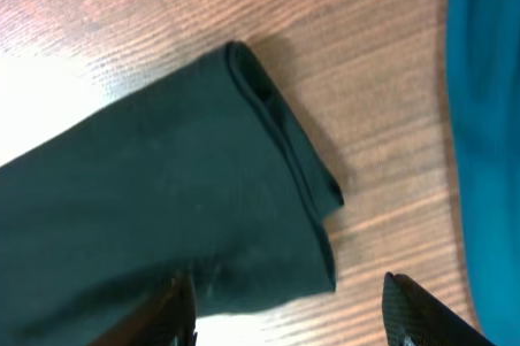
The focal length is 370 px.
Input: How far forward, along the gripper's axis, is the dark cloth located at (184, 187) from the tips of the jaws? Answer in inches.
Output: About 5.0in
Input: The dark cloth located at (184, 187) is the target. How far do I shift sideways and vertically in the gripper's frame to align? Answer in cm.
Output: Left: 7.0cm / down: 4.3cm
